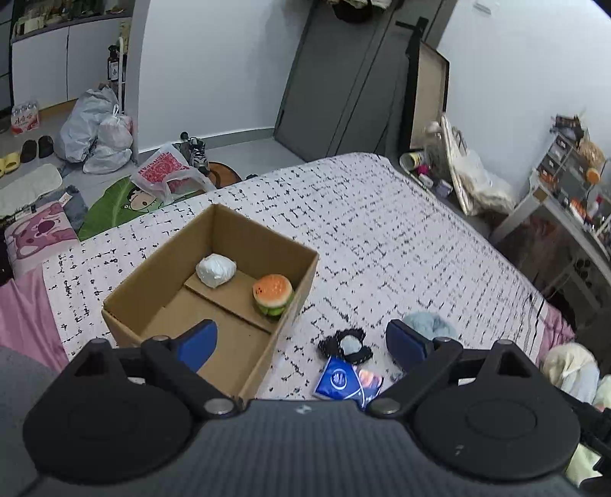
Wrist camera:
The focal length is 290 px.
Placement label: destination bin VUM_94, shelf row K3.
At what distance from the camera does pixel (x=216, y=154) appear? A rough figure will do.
around 1.44 meters

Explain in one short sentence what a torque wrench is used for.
A torque wrench is used to tighten bolts or nuts to a specific torque.

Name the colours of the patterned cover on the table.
White with black markings

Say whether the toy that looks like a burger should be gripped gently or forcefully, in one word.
Gently

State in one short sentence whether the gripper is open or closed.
The gripper is open.

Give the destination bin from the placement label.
Bin VUM_94

